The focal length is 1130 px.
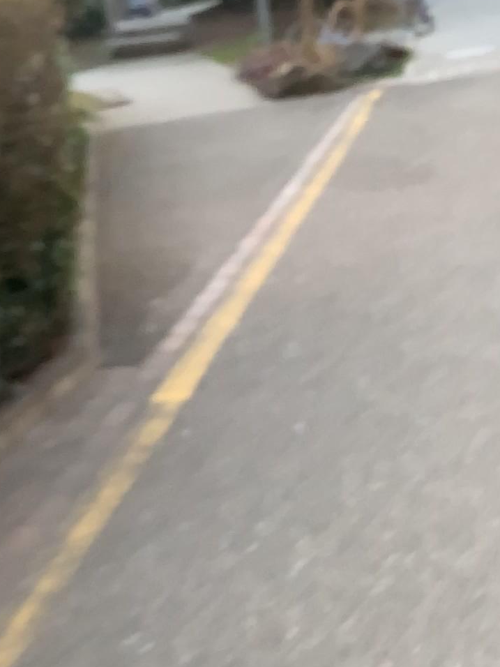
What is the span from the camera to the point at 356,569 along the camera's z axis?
2.77m

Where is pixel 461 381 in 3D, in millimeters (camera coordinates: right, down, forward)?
(707, 161, 3867)

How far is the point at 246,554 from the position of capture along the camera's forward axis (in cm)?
292

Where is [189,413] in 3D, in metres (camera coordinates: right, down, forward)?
(-0.21, 0.28, 3.95)

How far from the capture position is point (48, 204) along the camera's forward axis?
438 centimetres

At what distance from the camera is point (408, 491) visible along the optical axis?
3.15 m

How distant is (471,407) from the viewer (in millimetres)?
3650

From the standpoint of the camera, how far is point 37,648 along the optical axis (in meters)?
2.61

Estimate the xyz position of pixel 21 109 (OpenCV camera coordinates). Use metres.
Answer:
(-0.83, -0.82, 4.07)

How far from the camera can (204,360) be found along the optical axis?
14.6 feet

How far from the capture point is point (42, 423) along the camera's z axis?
13.3 ft

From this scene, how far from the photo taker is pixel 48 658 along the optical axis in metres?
2.56
